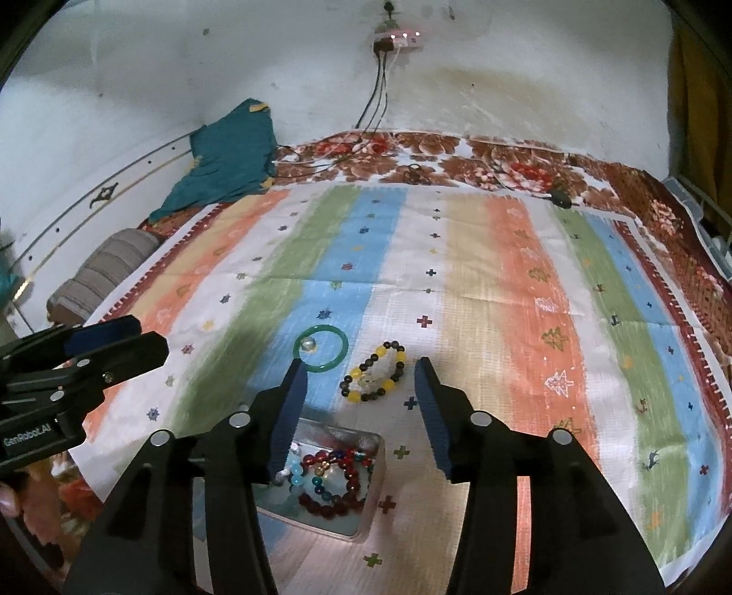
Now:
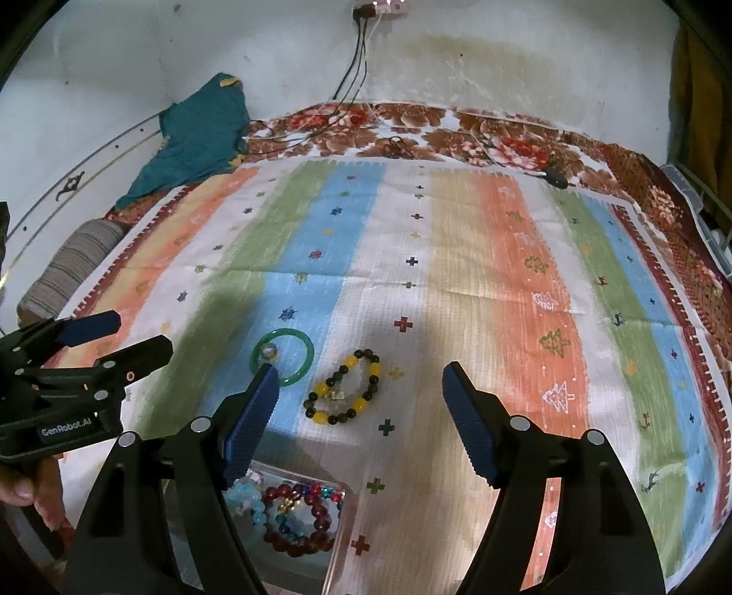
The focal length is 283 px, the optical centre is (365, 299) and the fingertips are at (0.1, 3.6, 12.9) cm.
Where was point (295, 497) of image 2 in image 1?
[331, 460]
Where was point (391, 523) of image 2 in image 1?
[415, 484]
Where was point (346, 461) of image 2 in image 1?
[376, 431]
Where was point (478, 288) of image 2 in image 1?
[487, 294]
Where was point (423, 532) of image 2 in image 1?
[445, 491]
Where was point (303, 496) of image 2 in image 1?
[337, 460]
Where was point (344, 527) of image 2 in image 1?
[374, 488]
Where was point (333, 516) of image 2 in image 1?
[364, 478]
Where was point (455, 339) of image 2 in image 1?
[469, 335]
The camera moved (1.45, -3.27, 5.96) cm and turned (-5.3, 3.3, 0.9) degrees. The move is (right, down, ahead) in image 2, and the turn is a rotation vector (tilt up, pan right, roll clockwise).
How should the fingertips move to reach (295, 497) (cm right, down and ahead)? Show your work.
In image 1: (331, 460)
Lens distortion: too large to triangulate
Estimated depth ≈ 19.5 cm
Right of the camera ≈ -6.1 cm
Down from the camera ≈ 17.2 cm
From the fingertips = (right, down, depth) - fingertips = (-6.1, 17.2, 19.5) - (0.1, 3.6, 12.9) = (-6.2, 13.6, 6.6) cm
Between the fingers? no
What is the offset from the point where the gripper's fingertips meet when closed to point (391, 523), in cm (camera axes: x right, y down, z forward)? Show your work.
In image 1: (415, 484)
Lens distortion: too large to triangulate
Estimated depth ≈ 17.7 cm
Right of the camera ≈ 2.2 cm
Down from the camera ≈ 18.5 cm
From the fingertips = (right, down, depth) - fingertips = (2.2, 18.5, 17.7) - (0.1, 3.6, 12.9) = (2.1, 14.9, 4.8) cm
Between the fingers? no
